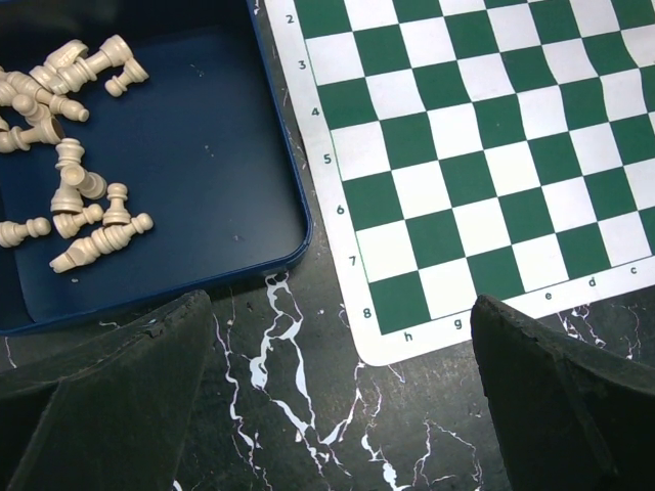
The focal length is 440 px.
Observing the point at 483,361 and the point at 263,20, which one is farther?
the point at 263,20

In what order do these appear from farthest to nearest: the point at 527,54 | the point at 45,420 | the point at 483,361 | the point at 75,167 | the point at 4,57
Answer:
1. the point at 527,54
2. the point at 4,57
3. the point at 75,167
4. the point at 483,361
5. the point at 45,420

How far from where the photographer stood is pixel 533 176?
328 millimetres

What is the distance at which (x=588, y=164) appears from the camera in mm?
334

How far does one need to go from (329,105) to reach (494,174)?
0.436 ft

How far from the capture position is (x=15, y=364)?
11.09 inches

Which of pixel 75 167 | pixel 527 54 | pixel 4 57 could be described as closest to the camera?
pixel 75 167

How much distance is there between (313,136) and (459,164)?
0.356 feet

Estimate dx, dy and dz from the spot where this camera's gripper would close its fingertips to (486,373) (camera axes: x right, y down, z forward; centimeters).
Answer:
(4.3, 1.9, -2.0)

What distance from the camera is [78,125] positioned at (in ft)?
1.006

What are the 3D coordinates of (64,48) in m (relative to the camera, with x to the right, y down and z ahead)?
(-0.171, -0.129, 0.296)

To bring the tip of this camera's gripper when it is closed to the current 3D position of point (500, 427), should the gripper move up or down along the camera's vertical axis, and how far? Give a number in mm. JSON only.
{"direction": "down", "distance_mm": 30}

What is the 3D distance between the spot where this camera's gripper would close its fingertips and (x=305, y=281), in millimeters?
155

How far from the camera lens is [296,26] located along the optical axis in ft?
1.078

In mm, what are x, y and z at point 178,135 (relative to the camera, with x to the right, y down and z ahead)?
(-102, -76, 311)

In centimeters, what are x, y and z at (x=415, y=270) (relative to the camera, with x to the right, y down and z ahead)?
(6.2, 1.8, 31.1)

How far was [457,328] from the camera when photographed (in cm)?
30.8

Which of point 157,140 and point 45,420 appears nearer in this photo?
point 45,420

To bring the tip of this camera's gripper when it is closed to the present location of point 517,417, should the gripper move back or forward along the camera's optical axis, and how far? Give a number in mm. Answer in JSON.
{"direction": "back", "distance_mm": 43}

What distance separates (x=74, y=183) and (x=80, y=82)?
7.5 cm

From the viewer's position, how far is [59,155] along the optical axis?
0.294 metres

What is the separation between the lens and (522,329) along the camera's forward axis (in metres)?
0.105

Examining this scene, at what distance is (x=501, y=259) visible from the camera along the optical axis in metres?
0.317

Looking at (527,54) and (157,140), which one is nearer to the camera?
(157,140)

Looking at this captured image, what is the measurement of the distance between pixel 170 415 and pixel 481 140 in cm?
29.1

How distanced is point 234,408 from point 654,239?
0.336 metres
